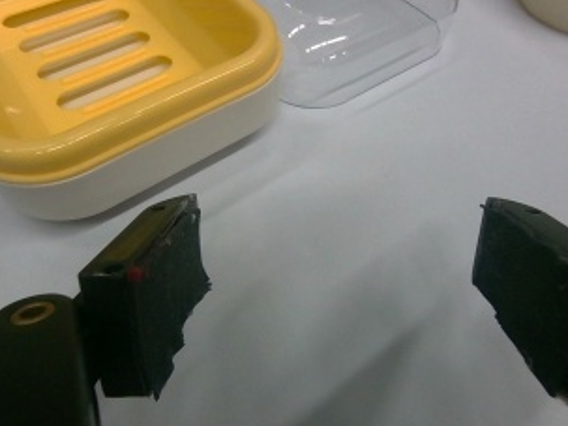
Query: Find the depth of the point at column 338, row 214. Report lengths in inches.
Result: 5.4
Query: Can you see the dish? True or false?
Result: true
